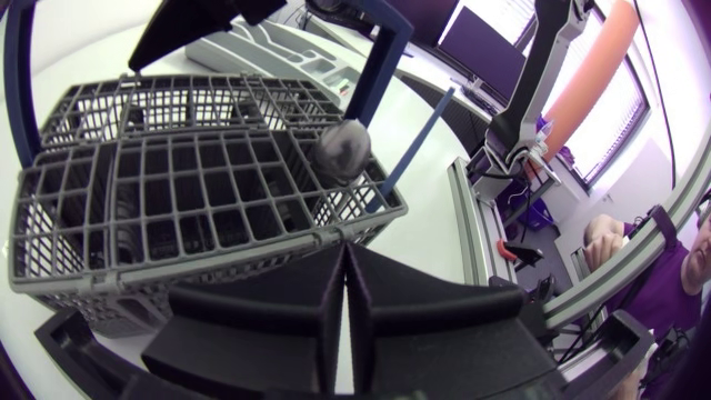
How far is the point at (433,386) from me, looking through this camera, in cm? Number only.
2.6
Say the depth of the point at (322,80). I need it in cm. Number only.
43.2
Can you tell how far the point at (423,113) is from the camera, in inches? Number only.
26.6
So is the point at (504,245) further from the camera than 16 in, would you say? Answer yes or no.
no
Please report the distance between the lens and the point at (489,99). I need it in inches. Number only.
74.2
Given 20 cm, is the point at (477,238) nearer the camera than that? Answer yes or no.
no
